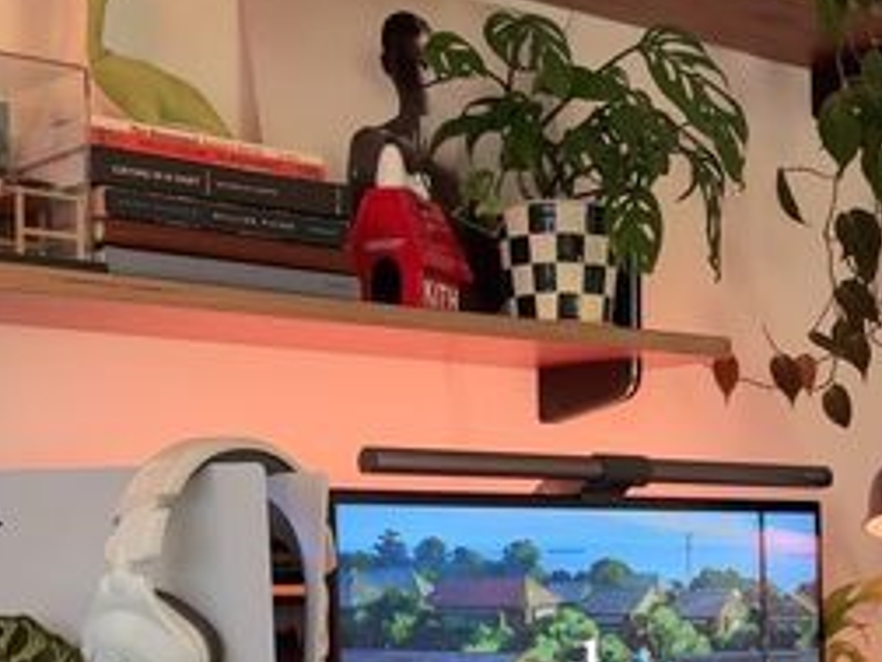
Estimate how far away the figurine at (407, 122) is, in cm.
184.6
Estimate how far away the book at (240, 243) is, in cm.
151.3
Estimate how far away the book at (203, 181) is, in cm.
152.0
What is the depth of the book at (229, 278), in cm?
151.2
